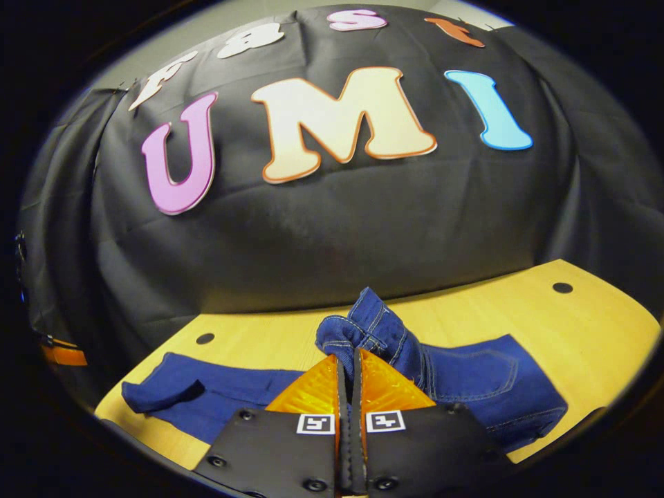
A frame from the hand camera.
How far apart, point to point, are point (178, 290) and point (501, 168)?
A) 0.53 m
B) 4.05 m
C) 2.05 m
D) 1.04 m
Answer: D
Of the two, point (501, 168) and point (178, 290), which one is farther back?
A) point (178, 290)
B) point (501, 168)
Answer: A
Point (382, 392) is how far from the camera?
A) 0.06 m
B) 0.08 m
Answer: B
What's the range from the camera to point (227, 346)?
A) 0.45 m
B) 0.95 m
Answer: A
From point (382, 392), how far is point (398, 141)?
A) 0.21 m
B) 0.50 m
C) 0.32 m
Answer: B
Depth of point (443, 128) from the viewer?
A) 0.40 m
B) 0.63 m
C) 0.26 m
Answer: A
